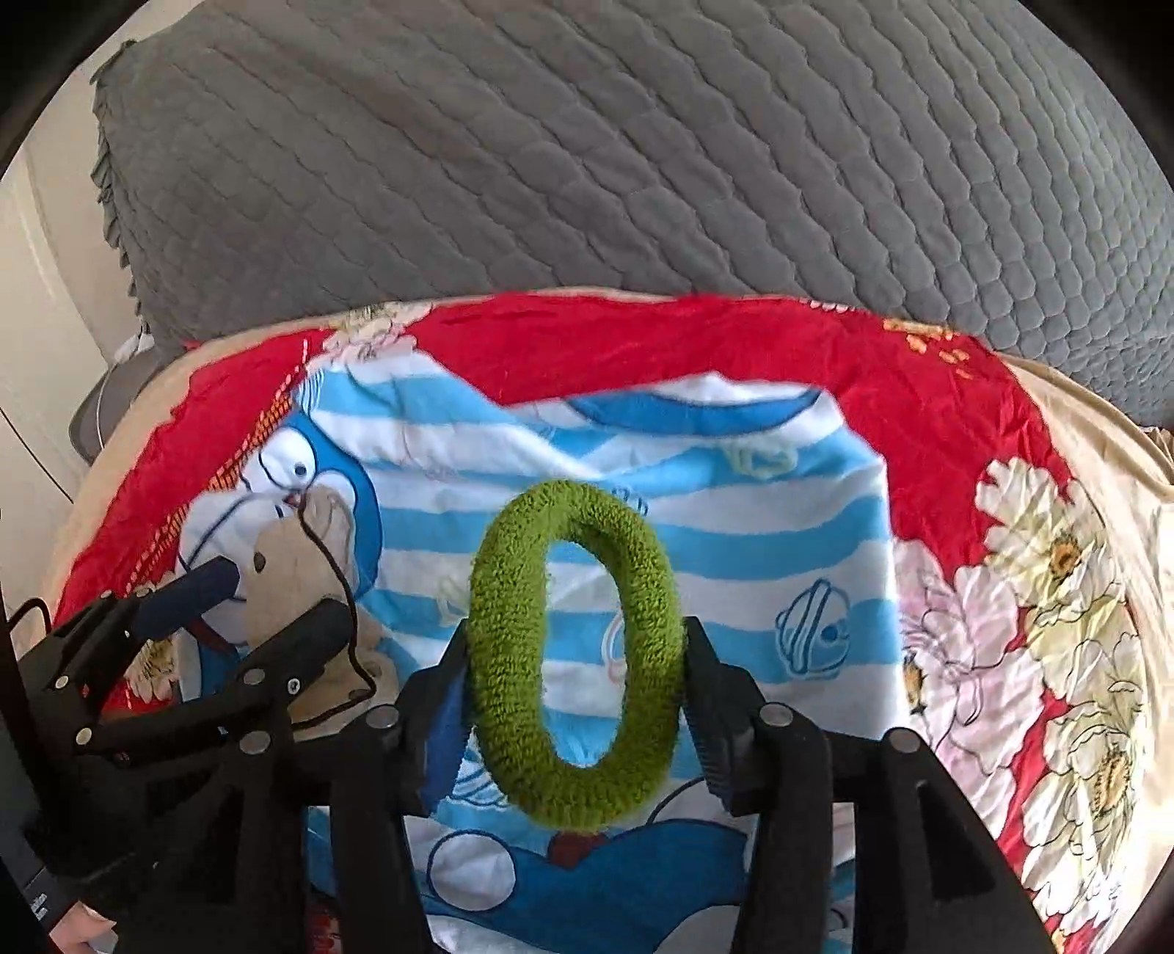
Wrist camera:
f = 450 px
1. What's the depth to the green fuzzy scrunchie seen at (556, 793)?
Around 85 mm
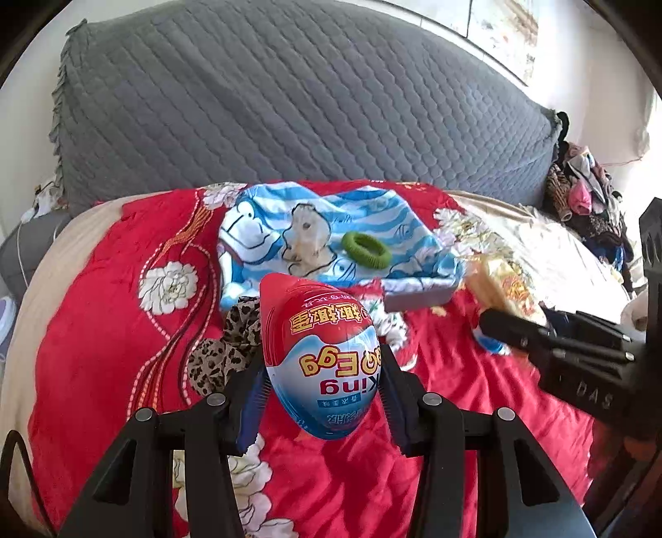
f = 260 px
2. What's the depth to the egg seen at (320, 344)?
Around 89 mm
